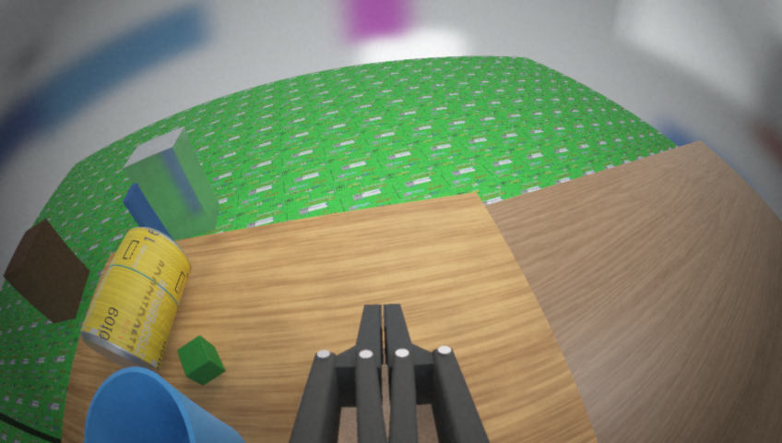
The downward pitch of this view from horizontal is 45°.
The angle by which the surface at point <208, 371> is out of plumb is 0°.
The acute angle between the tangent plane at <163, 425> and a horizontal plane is 80°.
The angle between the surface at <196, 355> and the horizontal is 0°.
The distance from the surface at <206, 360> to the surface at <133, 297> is 7 centimeters.
